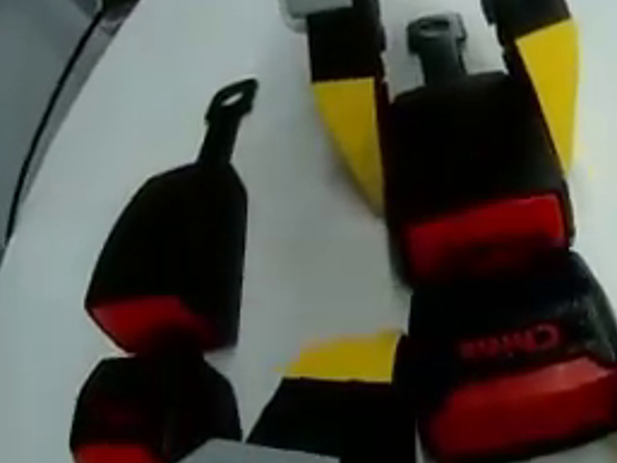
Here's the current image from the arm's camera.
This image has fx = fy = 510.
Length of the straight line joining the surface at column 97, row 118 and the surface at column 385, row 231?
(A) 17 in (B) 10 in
B
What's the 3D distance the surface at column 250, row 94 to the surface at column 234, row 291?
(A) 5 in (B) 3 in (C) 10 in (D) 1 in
A
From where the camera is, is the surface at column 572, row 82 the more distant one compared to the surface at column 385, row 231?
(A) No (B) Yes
A
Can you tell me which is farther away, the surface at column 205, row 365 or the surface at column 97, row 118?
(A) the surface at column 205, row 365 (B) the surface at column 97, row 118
B
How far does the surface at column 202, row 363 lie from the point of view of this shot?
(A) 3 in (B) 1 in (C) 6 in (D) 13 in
C
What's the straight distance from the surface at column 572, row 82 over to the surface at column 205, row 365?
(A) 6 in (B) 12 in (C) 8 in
A
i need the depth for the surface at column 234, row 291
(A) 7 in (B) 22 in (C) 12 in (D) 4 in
A
